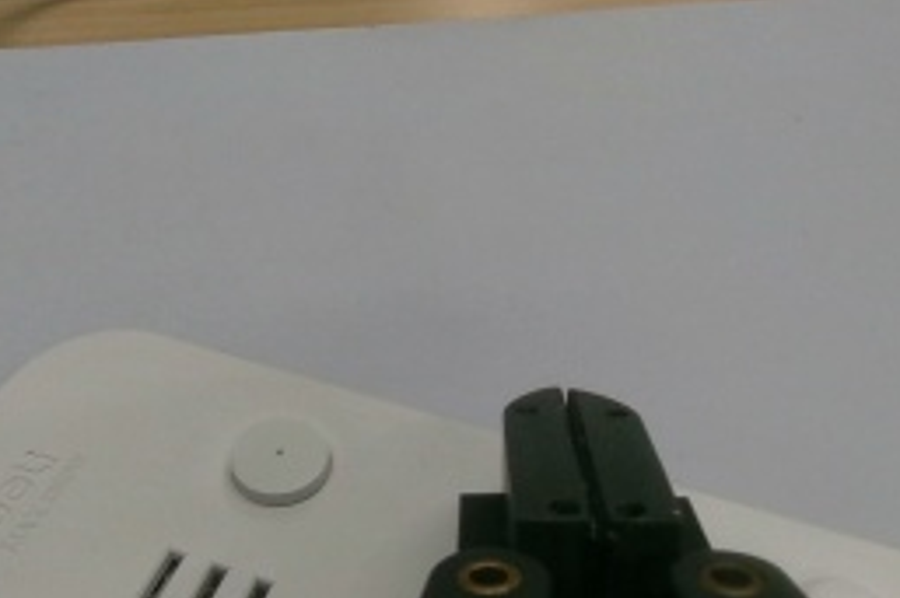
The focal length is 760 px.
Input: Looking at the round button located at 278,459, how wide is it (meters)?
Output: That'd be about 0.014 m.
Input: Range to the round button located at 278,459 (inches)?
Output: 4.3 in from the camera.
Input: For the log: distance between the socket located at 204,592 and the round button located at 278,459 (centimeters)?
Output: Somewhere around 2.1 cm.
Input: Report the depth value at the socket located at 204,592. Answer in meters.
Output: About 0.100 m from the camera.
